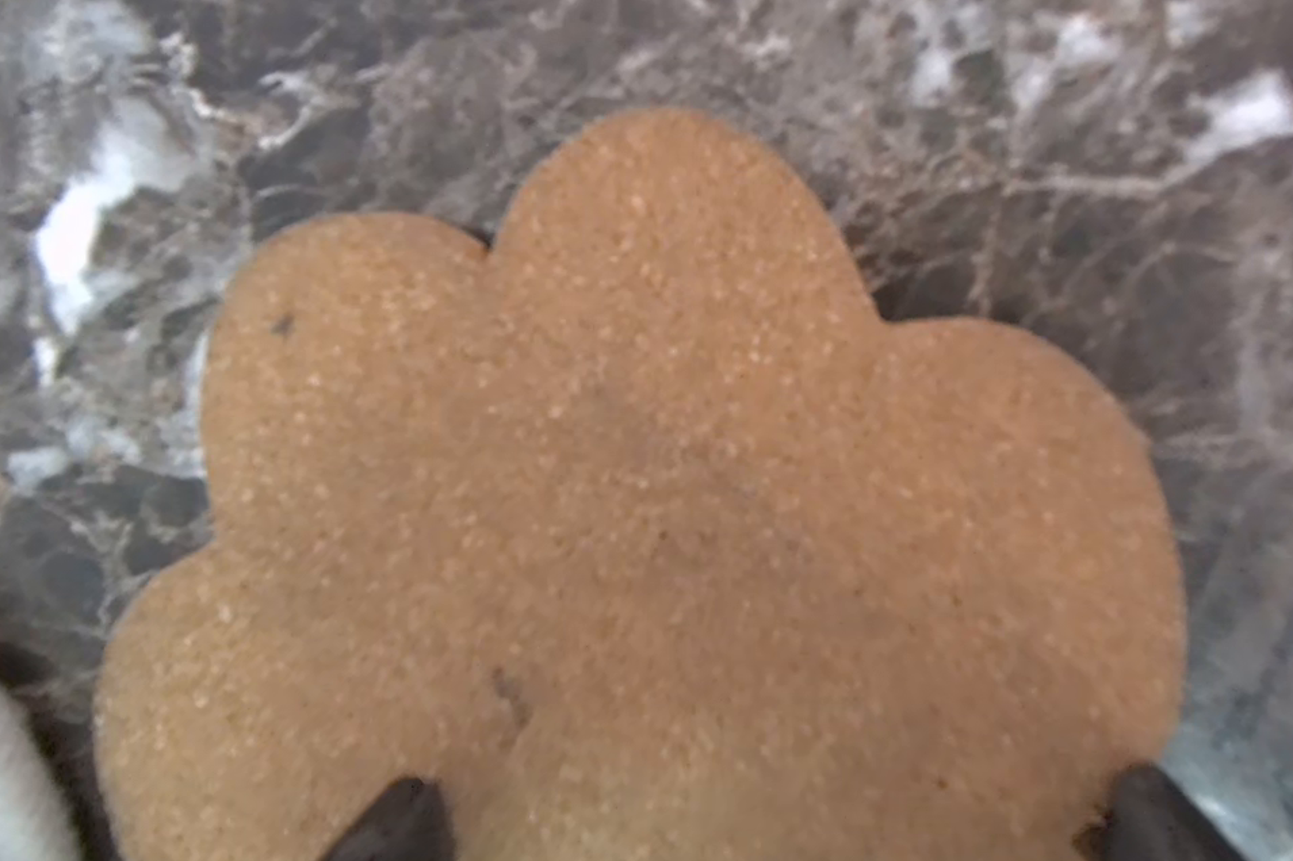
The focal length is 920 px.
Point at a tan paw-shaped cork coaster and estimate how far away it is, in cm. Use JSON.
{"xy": [691, 559], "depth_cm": 9.5}
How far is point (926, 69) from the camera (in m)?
0.096
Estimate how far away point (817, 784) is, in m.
0.095
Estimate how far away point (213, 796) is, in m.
0.101
